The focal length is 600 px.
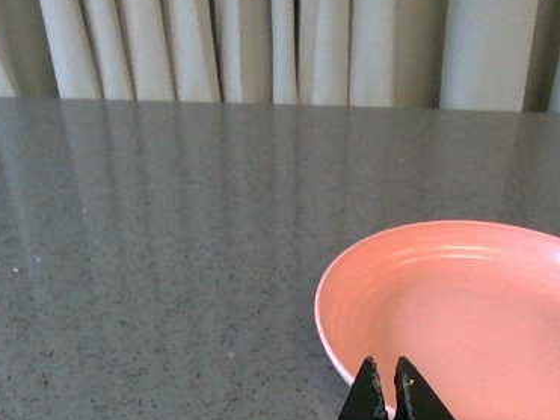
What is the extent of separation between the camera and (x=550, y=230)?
44.6 centimetres

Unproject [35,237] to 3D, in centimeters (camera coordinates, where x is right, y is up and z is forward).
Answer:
(-17.6, -2.1, 44.4)

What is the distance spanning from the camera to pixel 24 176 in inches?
21.29

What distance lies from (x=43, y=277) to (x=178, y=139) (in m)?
0.251

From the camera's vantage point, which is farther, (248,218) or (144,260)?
(248,218)

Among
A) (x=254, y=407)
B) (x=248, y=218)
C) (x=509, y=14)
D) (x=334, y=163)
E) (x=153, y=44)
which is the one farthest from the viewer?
(x=153, y=44)

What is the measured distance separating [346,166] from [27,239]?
0.895 feet

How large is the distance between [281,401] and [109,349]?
0.337ft

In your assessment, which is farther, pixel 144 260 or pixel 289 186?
pixel 289 186

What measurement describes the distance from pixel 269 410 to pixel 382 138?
0.388 metres

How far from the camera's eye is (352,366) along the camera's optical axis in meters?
0.287

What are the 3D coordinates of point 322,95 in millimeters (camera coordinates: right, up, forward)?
(50, 131, 701)

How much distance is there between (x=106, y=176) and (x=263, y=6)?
269mm

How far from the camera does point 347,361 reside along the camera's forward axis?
29.1cm

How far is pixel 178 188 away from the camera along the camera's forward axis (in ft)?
1.692

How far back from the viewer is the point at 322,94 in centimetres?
70.0

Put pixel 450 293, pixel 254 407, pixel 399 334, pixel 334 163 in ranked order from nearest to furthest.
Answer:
pixel 254 407 < pixel 399 334 < pixel 450 293 < pixel 334 163

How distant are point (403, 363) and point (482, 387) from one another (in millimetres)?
225

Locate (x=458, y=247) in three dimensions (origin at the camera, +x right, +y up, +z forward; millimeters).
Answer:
(119, -25, 395)

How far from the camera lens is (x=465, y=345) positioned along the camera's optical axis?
0.323m

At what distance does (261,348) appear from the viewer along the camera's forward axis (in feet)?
1.081

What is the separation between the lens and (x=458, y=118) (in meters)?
0.671

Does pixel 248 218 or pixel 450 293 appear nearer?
pixel 450 293
